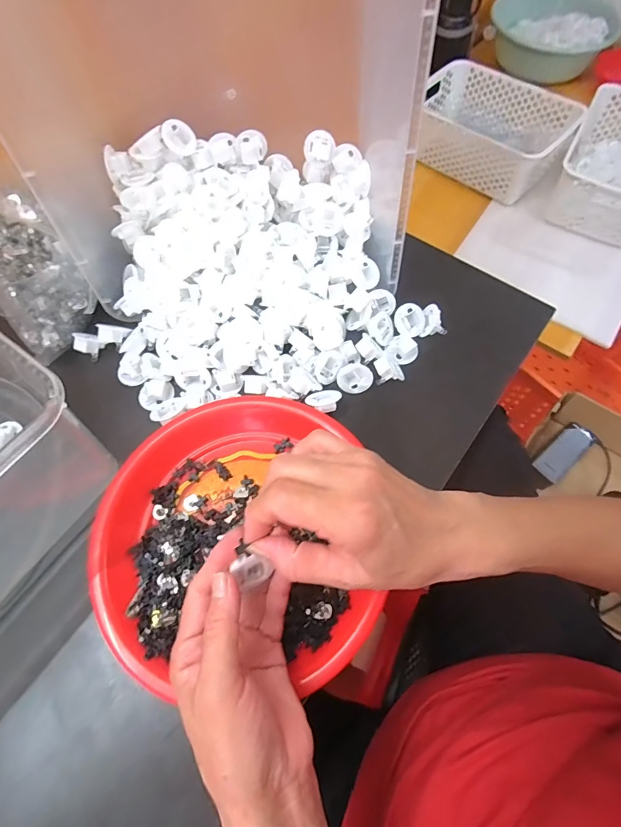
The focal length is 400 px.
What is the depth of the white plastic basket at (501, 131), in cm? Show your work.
Endpoints: (423, 103), (561, 159)
Real size ≈ 31.4 cm
Size in the image = √((561 − 423)² + (159 − 103)²) = 149 px
Depth = focal length × real size / size in the image = 400 × 31.4 / 149 = 84.3 cm
